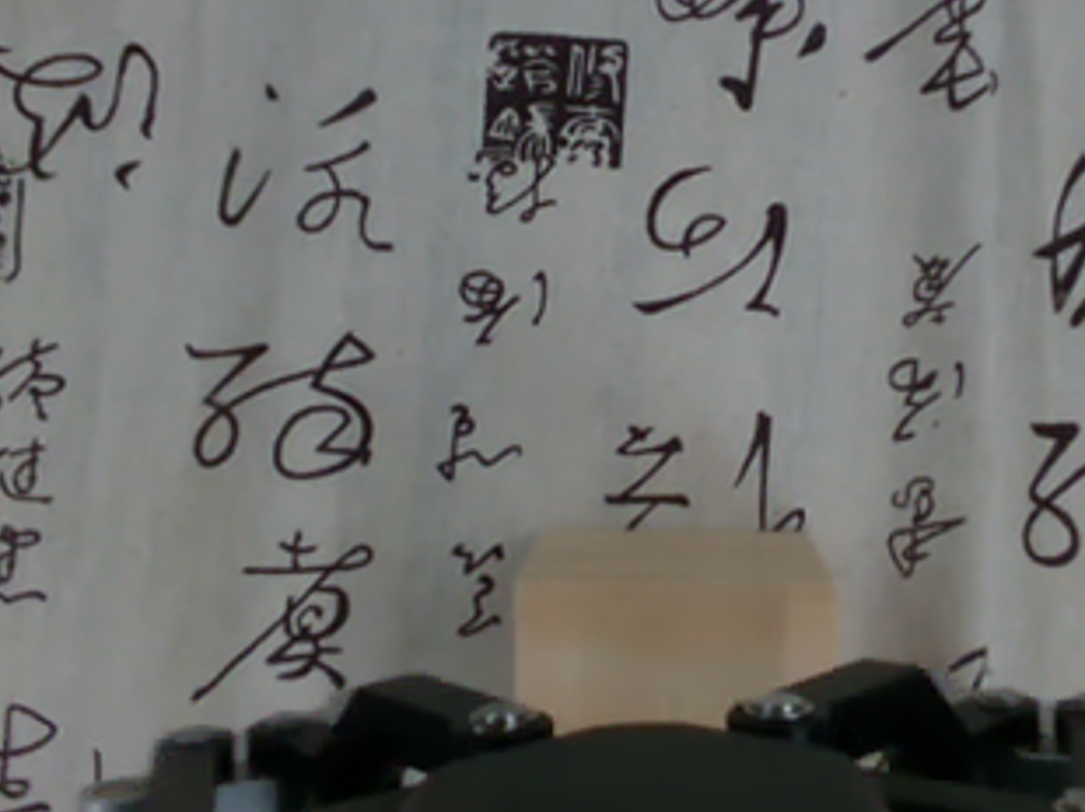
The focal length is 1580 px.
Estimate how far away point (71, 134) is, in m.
0.35
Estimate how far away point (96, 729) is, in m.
0.35
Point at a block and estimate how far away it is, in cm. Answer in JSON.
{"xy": [673, 617], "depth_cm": 29.3}
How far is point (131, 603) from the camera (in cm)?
35.1
